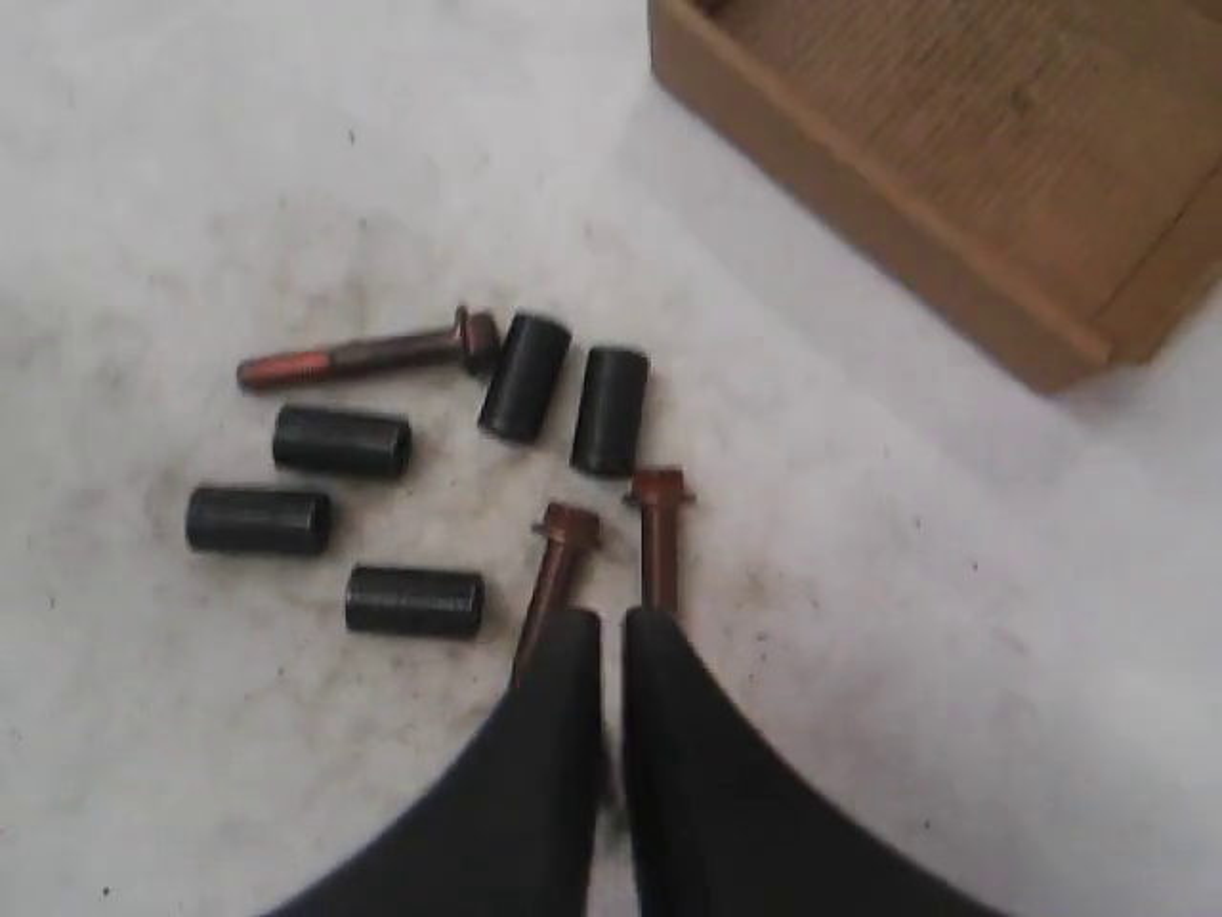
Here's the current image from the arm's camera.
the loose sleeves depth estimate = 25 cm
the loose sleeves_width = 2 cm
the loose sleeves overall length = 4 cm
